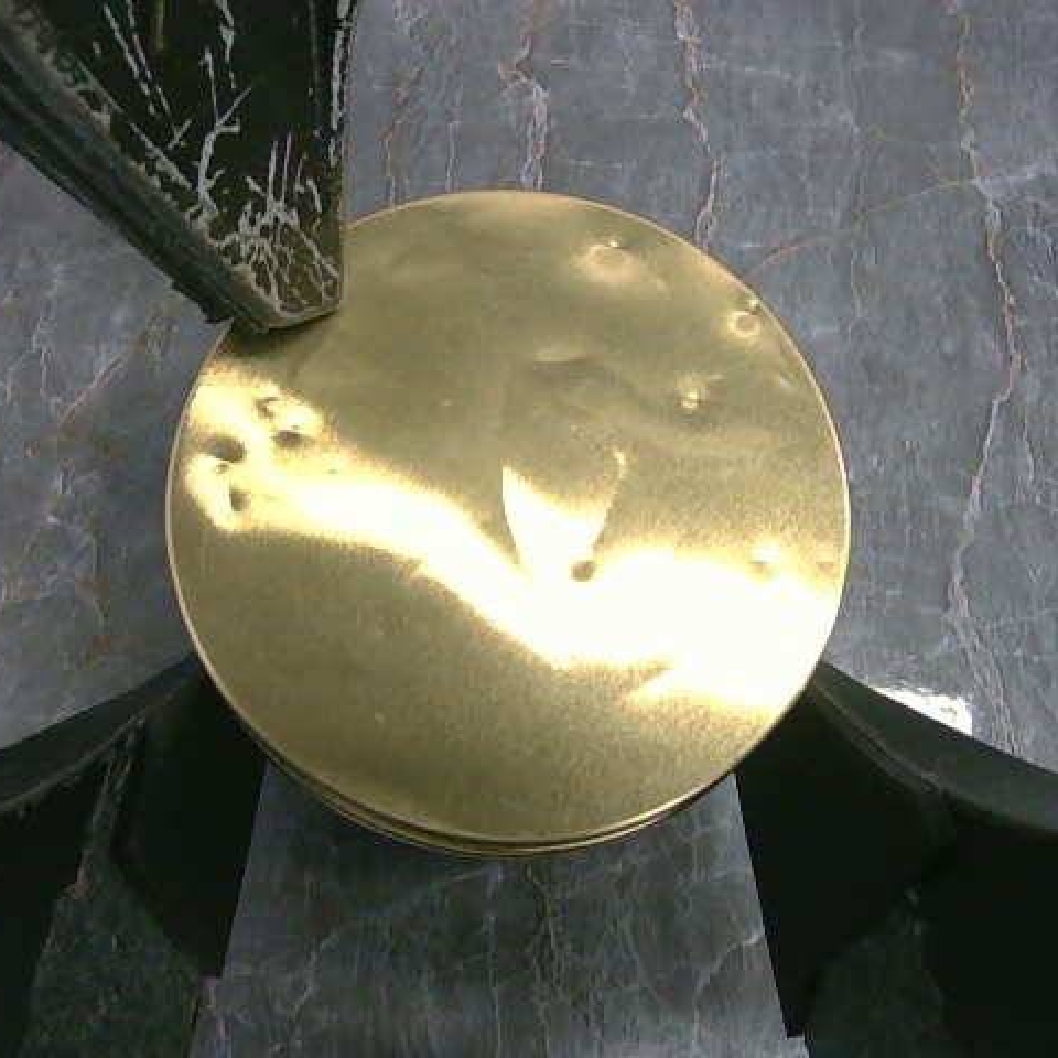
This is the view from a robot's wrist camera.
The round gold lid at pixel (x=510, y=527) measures 8.0 centimetres across.
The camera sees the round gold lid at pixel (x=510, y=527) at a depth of 10.0 centimetres.
